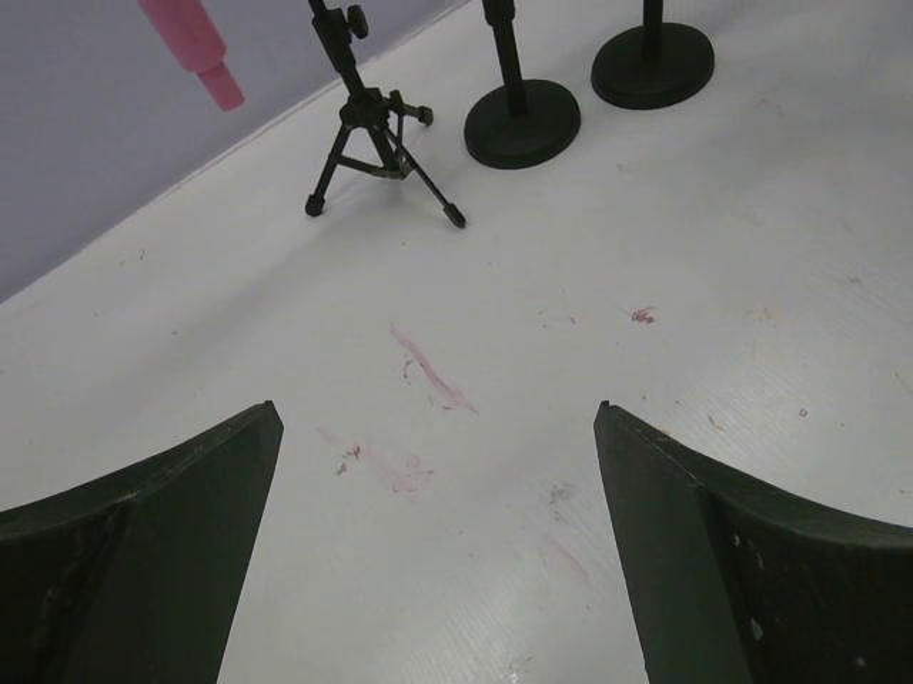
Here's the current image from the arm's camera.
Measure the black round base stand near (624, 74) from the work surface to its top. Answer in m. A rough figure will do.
0.02 m
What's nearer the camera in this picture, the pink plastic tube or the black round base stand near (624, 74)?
the pink plastic tube
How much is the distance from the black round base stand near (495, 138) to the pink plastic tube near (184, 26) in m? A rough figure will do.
0.27 m
